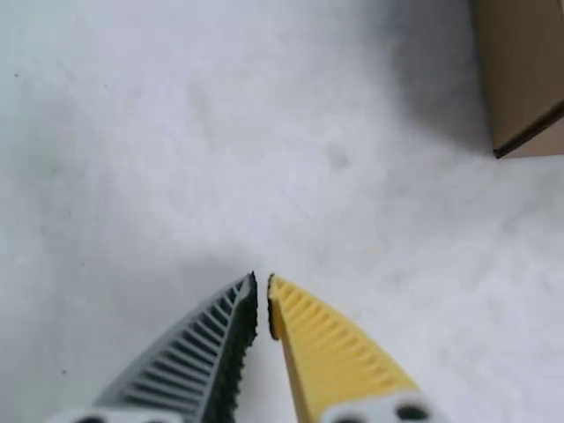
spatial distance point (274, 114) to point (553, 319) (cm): 14.4
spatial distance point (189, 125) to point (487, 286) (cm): 14.5
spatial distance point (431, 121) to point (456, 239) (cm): 5.2
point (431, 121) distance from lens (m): 0.173
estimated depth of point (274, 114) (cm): 17.9
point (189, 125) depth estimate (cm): 18.1
